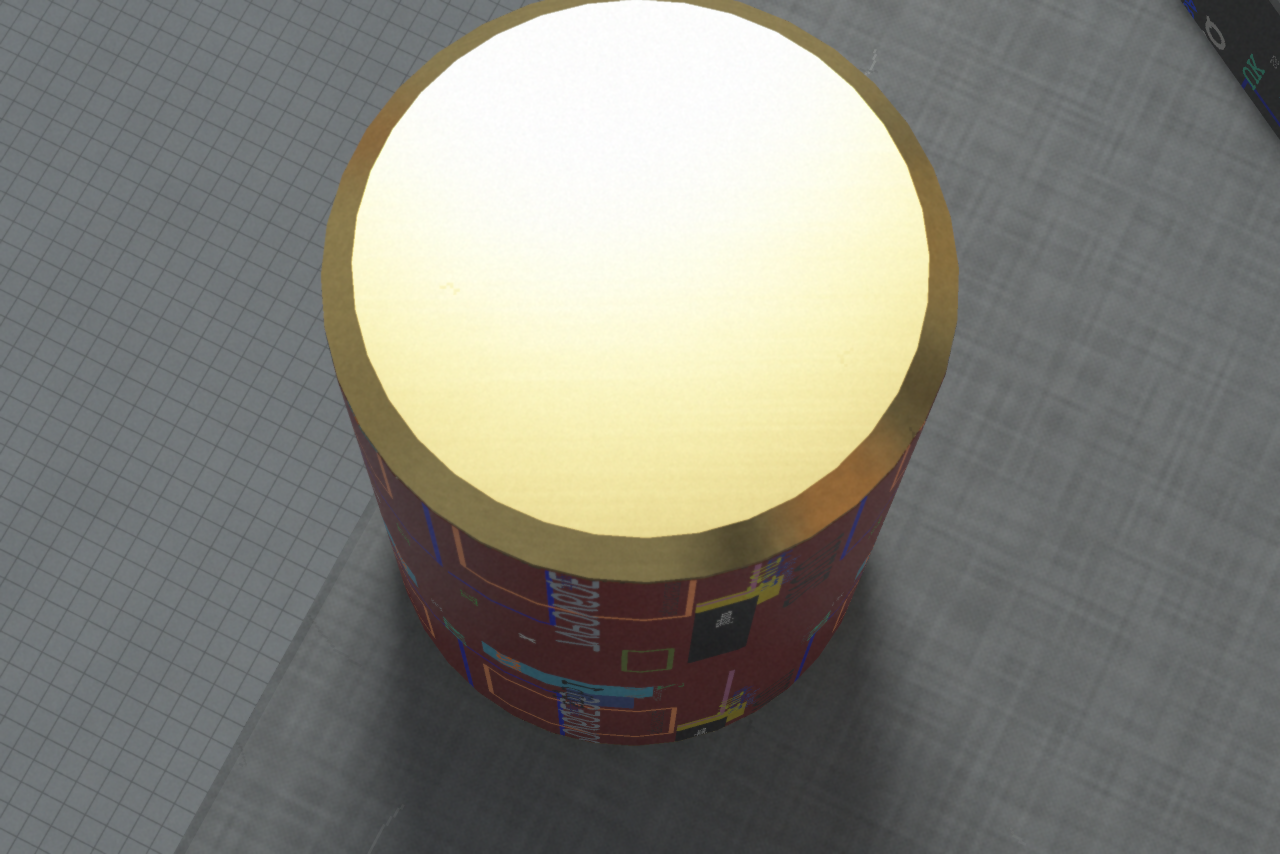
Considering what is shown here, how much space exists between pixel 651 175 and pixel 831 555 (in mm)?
51

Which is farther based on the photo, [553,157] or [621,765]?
[621,765]

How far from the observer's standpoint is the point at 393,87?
1198mm

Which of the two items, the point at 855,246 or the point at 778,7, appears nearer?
the point at 855,246

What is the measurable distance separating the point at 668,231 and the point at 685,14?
0.028 meters

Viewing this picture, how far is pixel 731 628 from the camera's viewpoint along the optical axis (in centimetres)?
29.4

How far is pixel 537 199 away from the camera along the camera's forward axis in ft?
0.896

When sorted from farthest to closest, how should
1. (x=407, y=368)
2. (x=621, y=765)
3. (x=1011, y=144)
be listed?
1. (x=1011, y=144)
2. (x=621, y=765)
3. (x=407, y=368)

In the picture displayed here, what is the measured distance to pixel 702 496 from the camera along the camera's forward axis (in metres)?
0.263

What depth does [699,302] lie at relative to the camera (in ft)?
0.885

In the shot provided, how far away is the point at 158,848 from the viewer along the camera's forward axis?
1079 mm

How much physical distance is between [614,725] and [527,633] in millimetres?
50

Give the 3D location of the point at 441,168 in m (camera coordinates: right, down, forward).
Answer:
(-0.023, -0.030, 0.274)

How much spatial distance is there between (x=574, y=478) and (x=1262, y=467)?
0.520ft

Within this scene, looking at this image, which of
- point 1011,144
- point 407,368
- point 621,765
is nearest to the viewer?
point 407,368

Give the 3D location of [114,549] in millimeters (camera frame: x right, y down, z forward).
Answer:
(-249, 58, 1122)

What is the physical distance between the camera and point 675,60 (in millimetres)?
279

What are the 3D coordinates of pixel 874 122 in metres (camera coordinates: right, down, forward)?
(0.027, -0.036, 0.277)

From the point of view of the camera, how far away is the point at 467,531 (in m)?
0.265

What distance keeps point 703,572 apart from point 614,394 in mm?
22

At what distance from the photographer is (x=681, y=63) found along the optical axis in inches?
10.98

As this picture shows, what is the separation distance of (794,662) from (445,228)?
10.1 centimetres
